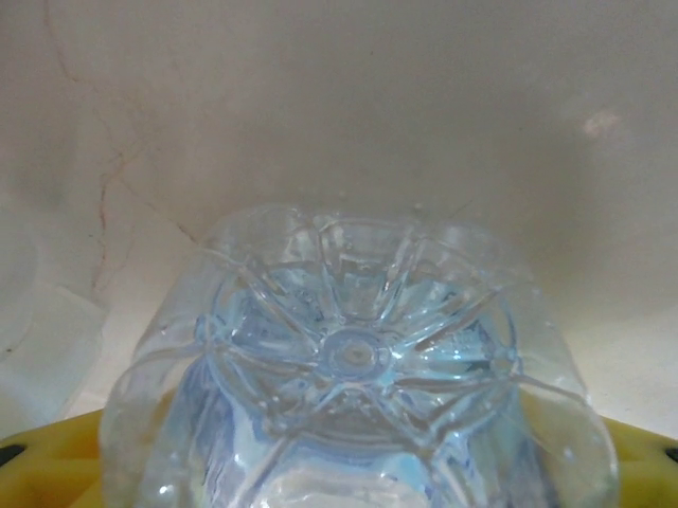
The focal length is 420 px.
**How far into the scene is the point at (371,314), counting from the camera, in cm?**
8.2 centimetres.

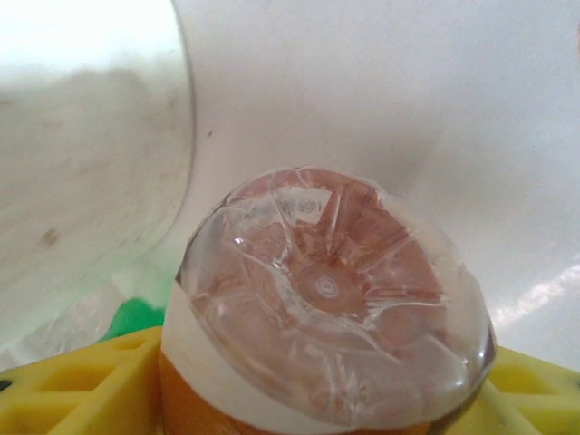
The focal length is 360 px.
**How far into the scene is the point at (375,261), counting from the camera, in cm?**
7.8 centimetres.

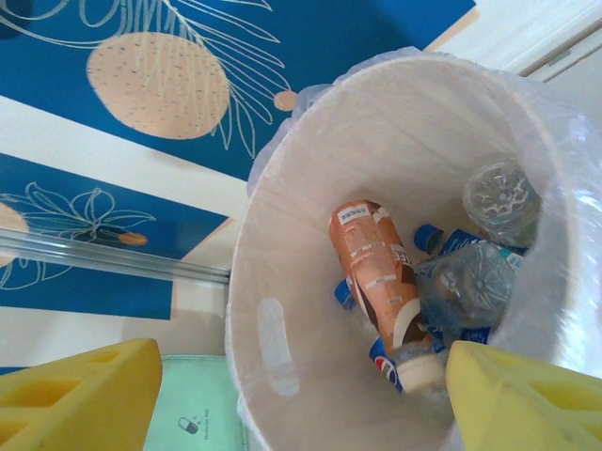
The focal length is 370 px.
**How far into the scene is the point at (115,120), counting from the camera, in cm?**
50.2 centimetres.

